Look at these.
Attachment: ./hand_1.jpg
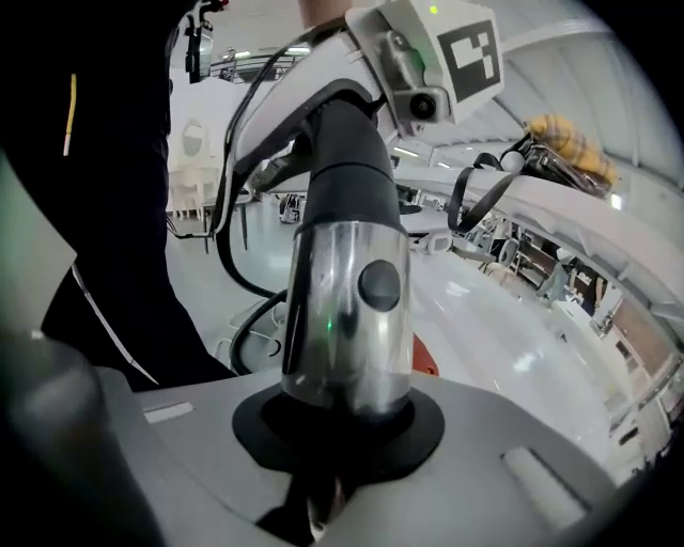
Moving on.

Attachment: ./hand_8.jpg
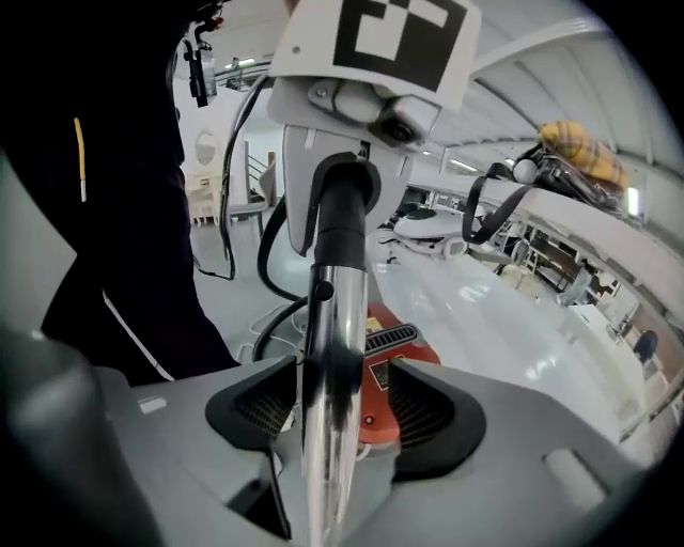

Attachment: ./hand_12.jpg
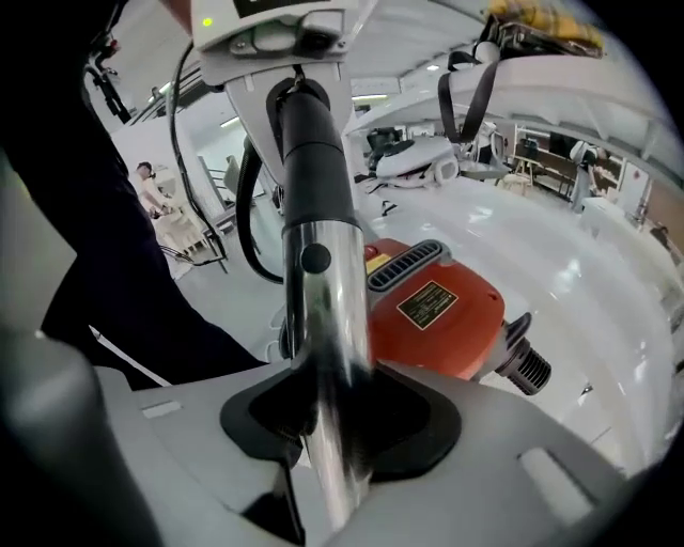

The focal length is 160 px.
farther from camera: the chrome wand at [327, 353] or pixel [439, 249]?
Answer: pixel [439, 249]
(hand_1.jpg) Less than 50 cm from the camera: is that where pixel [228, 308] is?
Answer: no
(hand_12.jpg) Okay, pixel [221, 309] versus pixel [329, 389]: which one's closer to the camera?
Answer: pixel [329, 389]
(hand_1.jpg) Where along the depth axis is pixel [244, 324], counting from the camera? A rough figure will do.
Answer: approx. 65 cm
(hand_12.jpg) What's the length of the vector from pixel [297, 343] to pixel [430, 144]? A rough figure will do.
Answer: approx. 97 cm
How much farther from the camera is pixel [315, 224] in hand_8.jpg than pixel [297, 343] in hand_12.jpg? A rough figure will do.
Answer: 5 cm
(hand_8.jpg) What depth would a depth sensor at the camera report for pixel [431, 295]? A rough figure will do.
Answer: approx. 56 cm
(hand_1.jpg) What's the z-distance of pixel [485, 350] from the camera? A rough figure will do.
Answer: approx. 31 cm
